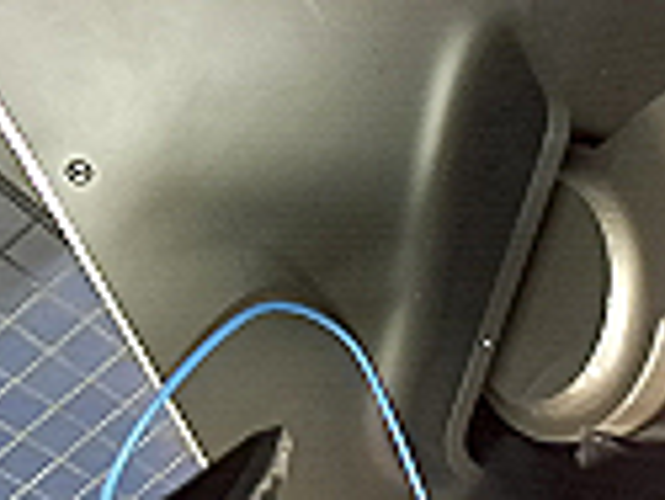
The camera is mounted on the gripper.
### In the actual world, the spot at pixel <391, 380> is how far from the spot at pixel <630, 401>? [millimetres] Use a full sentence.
In the real scene, the spot at pixel <391, 380> and the spot at pixel <630, 401> are separated by 106mm, point to point.

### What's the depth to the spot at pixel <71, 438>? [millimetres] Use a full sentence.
The spot at pixel <71, 438> has a depth from the camera of 568mm.

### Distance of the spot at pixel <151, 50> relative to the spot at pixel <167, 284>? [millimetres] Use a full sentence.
Measured point to point, the spot at pixel <167, 284> and the spot at pixel <151, 50> are 91mm apart.

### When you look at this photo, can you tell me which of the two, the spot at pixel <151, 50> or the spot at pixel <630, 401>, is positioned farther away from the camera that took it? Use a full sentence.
When the spot at pixel <151, 50> and the spot at pixel <630, 401> are compared by camera distance, the farther is the spot at pixel <151, 50>.

